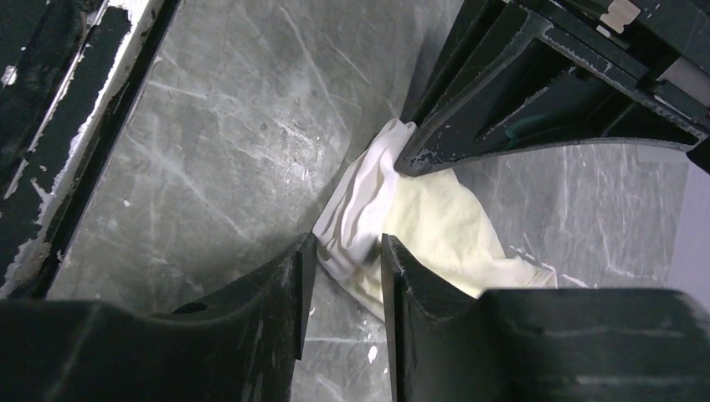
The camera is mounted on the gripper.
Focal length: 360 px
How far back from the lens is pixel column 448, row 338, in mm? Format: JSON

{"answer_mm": 50}

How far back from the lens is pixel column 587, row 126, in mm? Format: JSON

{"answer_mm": 149}

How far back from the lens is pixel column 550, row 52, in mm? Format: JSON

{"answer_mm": 125}

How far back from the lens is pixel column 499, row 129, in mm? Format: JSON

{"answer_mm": 150}

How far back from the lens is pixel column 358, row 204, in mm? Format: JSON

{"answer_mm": 157}

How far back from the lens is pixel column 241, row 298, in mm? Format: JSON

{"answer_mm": 85}

